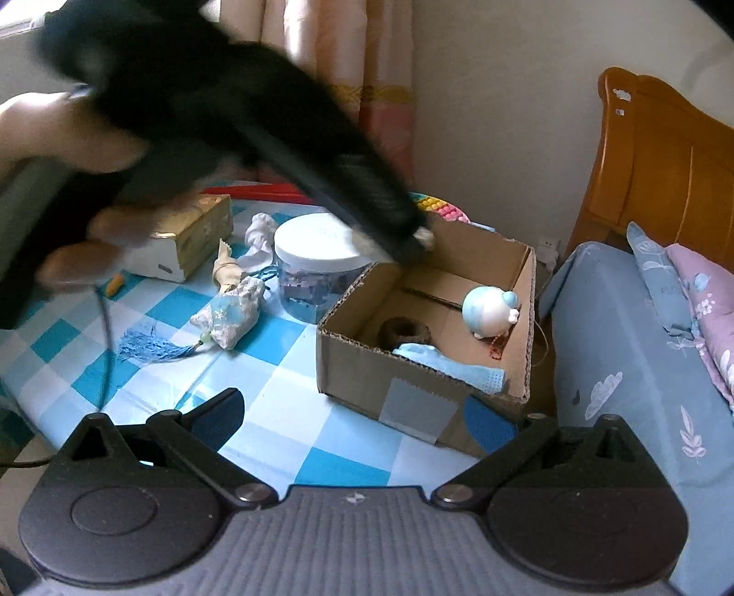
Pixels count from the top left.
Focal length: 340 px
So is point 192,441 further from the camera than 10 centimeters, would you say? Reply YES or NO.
NO
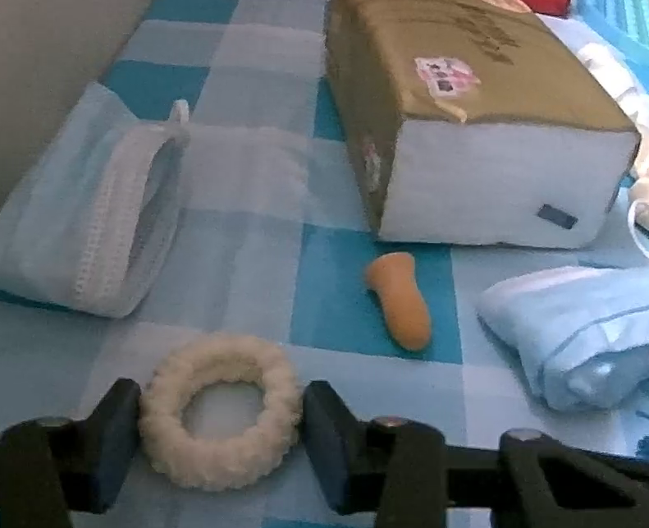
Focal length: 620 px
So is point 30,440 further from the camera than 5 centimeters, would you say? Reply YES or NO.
YES
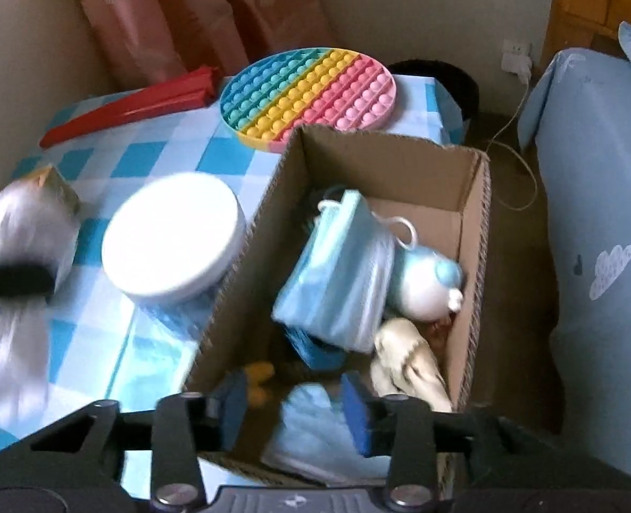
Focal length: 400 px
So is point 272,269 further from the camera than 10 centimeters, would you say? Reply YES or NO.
YES
